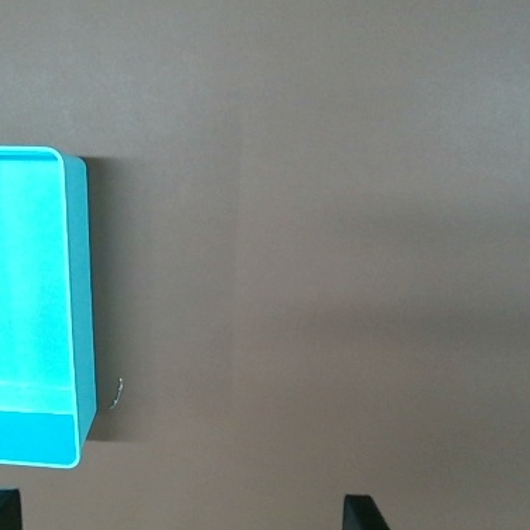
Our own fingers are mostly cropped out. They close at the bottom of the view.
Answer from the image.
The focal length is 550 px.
Lining up the fingers on the bin located at (79, 300) means moving them 5in to the left and 2in up.
The remaining forward travel before the fingers are even with the bin located at (79, 300) is 17in.
